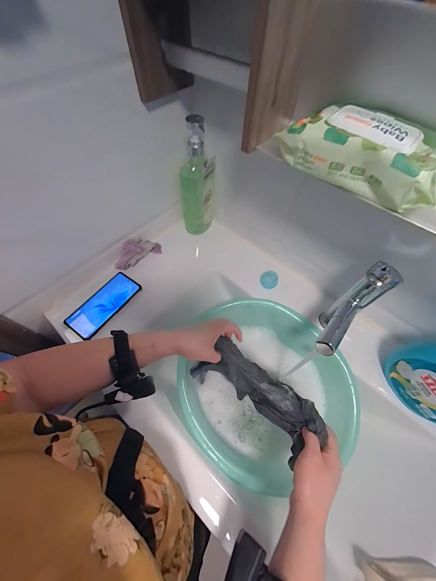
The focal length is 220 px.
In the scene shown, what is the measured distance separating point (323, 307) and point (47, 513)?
1.795 ft

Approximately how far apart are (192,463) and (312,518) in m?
0.195

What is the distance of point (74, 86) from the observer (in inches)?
12.65

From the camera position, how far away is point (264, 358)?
0.554m

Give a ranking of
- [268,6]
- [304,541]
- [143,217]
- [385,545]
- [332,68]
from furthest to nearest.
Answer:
[143,217] → [385,545] → [332,68] → [304,541] → [268,6]

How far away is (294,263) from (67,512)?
0.584 meters

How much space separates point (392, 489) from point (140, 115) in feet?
2.873

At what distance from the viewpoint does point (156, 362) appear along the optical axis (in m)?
0.530

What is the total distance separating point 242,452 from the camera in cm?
45.9

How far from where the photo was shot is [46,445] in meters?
0.233

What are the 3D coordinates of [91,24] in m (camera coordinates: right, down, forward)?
(-0.218, -0.461, 0.378)

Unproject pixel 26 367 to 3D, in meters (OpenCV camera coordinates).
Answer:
(-0.245, 0.099, 0.280)

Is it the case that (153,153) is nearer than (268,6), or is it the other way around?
(268,6)

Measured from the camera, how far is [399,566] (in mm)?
341

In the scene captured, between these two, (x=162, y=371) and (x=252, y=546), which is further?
(x=162, y=371)

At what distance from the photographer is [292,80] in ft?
0.967

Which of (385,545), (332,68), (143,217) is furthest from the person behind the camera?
(143,217)

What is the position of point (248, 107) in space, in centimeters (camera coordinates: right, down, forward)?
(3.9, -23.1, 27.7)

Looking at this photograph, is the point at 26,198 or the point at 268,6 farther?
the point at 26,198

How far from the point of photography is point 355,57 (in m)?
0.278

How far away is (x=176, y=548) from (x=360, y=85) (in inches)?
25.00

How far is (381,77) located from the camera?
28.5 centimetres

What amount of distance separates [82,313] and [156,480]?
36.6 cm
